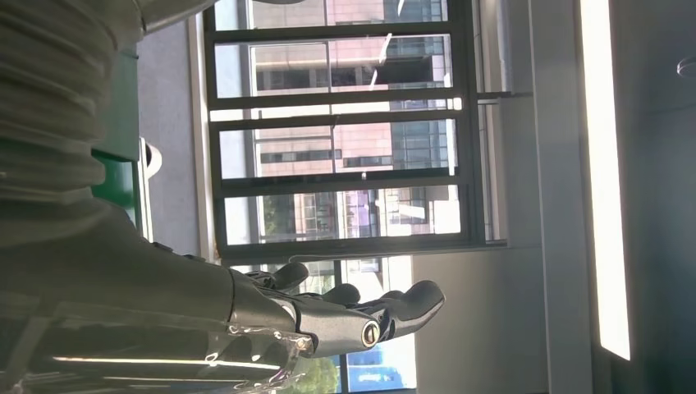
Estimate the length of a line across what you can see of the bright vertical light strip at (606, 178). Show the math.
Real size ~ 9.8 cm
Edge pixels: (590, 180), (618, 178)
Size in pixels = sqrt((618 - 590)**2 + (180 - 178)**2) = 28 px
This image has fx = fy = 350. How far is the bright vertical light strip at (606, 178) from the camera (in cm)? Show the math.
Depth = focal length * real size / size in pixels = 350 * 9.8 / 28 = 122.5 cm
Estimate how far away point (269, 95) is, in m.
2.14
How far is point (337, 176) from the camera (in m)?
2.14
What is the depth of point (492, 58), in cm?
206.1
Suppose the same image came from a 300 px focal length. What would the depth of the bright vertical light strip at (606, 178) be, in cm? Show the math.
Depth = focal length * real size / size in pixels = 300 * 9.8 / 28 = 105.0 cm
